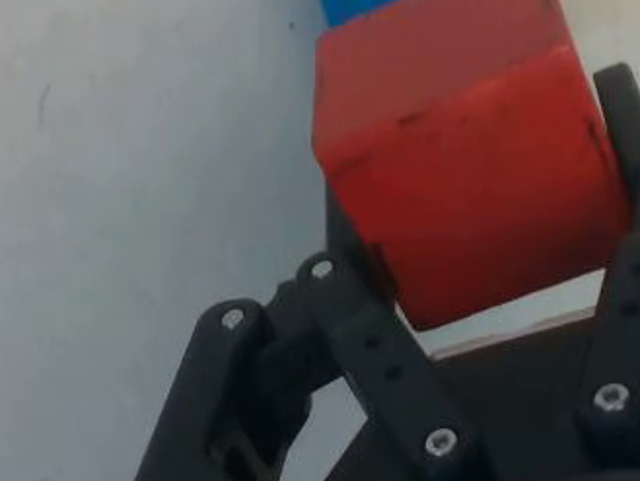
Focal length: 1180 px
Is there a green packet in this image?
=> no
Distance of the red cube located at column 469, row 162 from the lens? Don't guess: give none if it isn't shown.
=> The camera is 19.2 centimeters from the red cube located at column 469, row 162.
